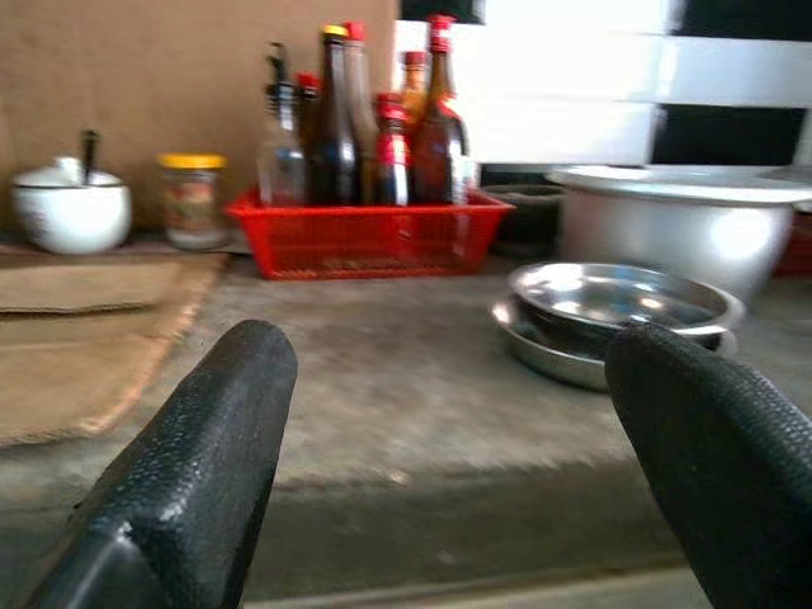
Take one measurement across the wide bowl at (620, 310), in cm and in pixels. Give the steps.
Physical size ≈ 14.3 cm
Edge pixels: (526, 307), (743, 314)
Apparent size = √((743 - 526)² + (314 - 307)²) = 217 px
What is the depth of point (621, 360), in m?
0.10
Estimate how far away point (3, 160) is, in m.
0.68
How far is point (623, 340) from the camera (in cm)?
9.7
